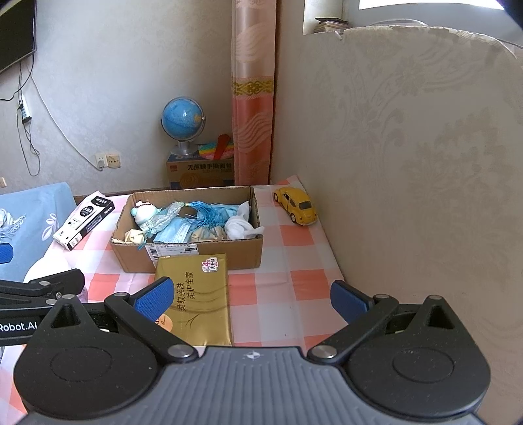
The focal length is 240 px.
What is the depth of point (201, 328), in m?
0.23
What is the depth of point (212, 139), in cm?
126.1
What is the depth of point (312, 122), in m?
0.48
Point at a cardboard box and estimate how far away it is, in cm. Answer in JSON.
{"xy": [244, 254], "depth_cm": 34.8}
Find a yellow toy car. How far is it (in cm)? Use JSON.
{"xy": [295, 201], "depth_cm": 45.6}
